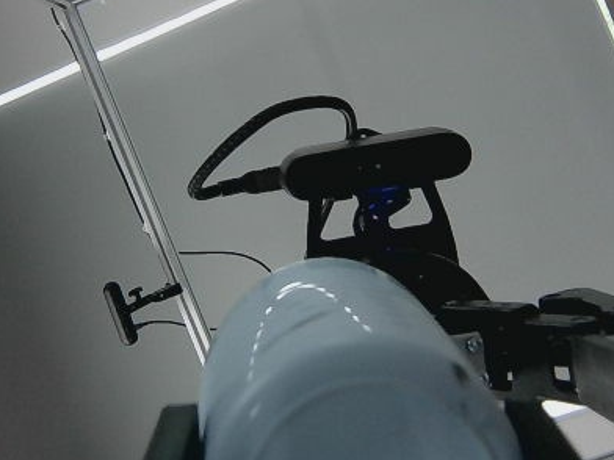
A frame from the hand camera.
Prompt: what depth is the spot at pixel <2, 296> at
I need it in feet.
Response: about 8.7 feet

Prompt: What distance separates the spot at pixel <354, 53> from the camera (feet)?
Response: about 8.1 feet

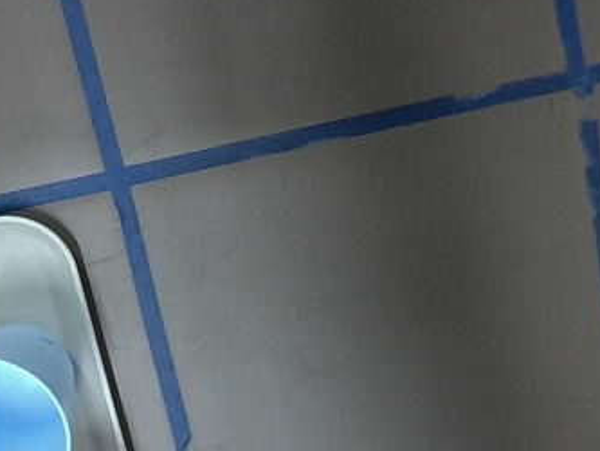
Prompt: what depth is the spot at pixel <518, 159> at
I need it in feet.
Response: about 1.5 feet

Prompt: What distance separates the spot at pixel <271, 202> from the camera (feet)?
Response: about 1.4 feet

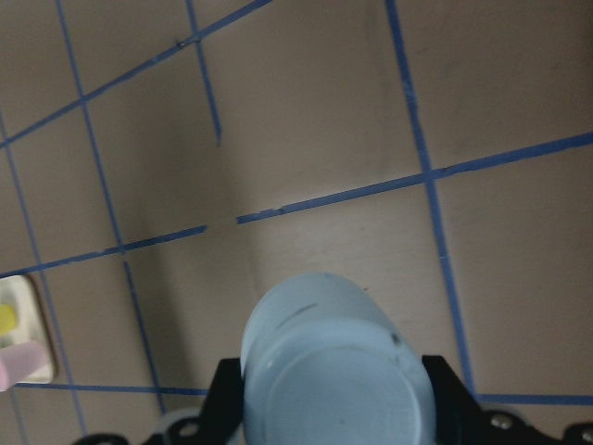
Prompt: what depth is the spot at pixel <460, 87> at
I need it in feet.
Response: about 1.3 feet

Prompt: What distance separates the spot at pixel <31, 27> from the camera (feet)?
Response: about 2.3 feet

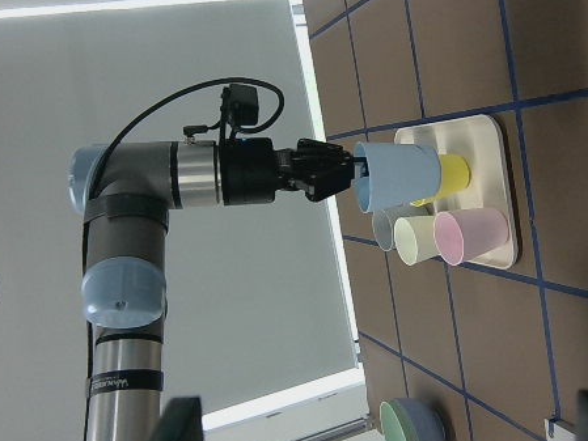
Prompt: what depth is the spot at pixel <448, 394> at
I need it in feet.
Response: about 3.7 feet

Prompt: What distance separates the spot at pixel <406, 101> from the camera (feet)?
Response: about 3.4 feet

